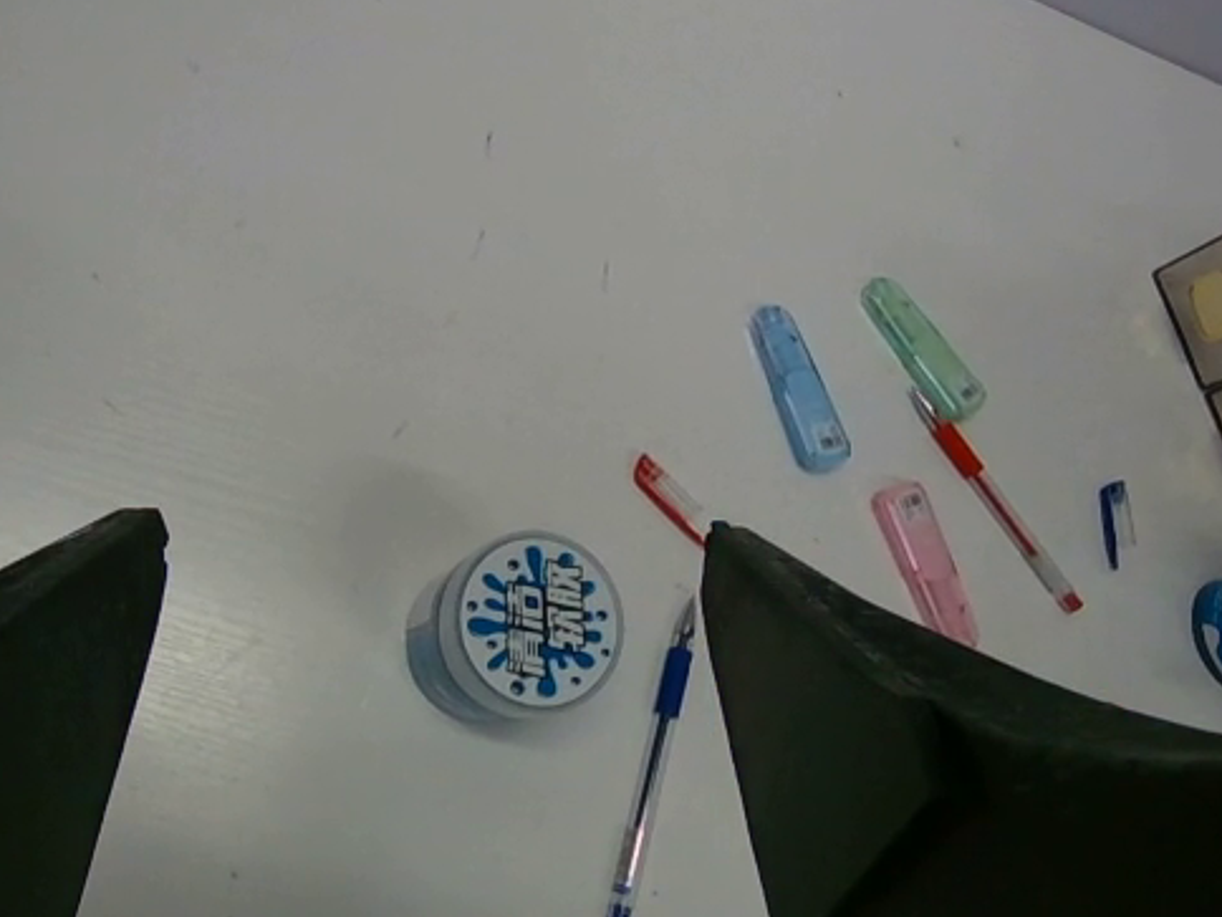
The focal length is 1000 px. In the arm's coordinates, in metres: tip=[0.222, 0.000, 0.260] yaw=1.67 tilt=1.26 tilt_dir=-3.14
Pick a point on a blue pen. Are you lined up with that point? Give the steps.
Blue pen: pixel (677, 665)
Spot straight below the gripper: (255, 698)
Offset right in the picture ≈ 0.175 m
Offset up in the picture ≈ 0.020 m
Picture right, in the arm's axes = (cos(yaw), sin(yaw)) = (cos(1.67), sin(1.67)) = (-0.099, 0.995)
Picture up, in the arm's axes = (-sin(yaw), cos(yaw)) = (-0.995, -0.099)
Move = offset right × picture right + offset up × picture up = 0.175 × (-0.099, 0.995) + 0.020 × (-0.995, -0.099) = (-0.037, 0.172) m
Target = tip + move = (0.222, 0.000) + (-0.037, 0.172) = (0.185, 0.172) m
Distance to move = √((-0.037)² + 0.172²) = 0.176 m
Lined up (within 0.02 m)? 0.176 ≥ 0.02, so no
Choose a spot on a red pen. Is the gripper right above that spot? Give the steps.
Red pen: pixel (948, 433)
Spot straight below the gripper: (255, 698)
Offset right in the picture ≈ 0.335 m
Offset up in the picture ≈ 0.143 m
Picture right, in the arm's axes = (cos(yaw), sin(yaw)) = (cos(1.67), sin(1.67)) = (-0.099, 0.995)
Picture up, in the arm's axes = (-sin(yaw), cos(yaw)) = (-0.995, -0.099)
Move = offset right × picture right + offset up × picture up = 0.335 × (-0.099, 0.995) + 0.143 × (-0.995, -0.099) = (-0.175, 0.319) m
Target = tip + move = (0.222, 0.000) + (-0.175, 0.319) = (0.047, 0.319) m
Distance to move = √((-0.175)² + 0.319²) = 0.364 m
Lined up (within 0.02 m)? 0.364 ≥ 0.02, so no
